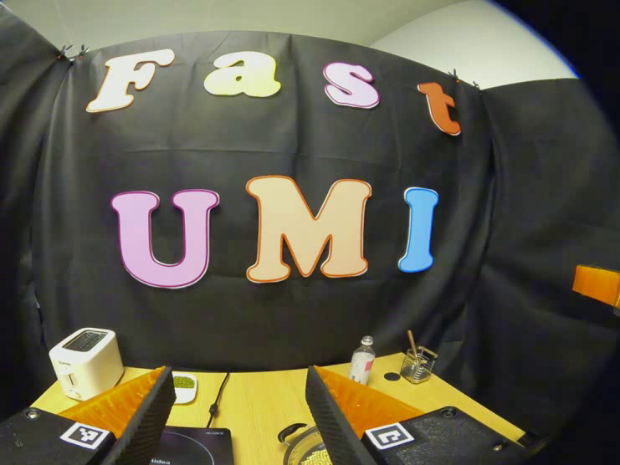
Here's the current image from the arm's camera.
Give me the depth of the stick at pixel <411, 340>. 28.9in.
Using depth, how far is the table at pixel <258, 401> from the white toaster at pixel <86, 360>? 17.1in.
I want to know how far the spot at pixel <421, 377> is from the camera. 25.6in.
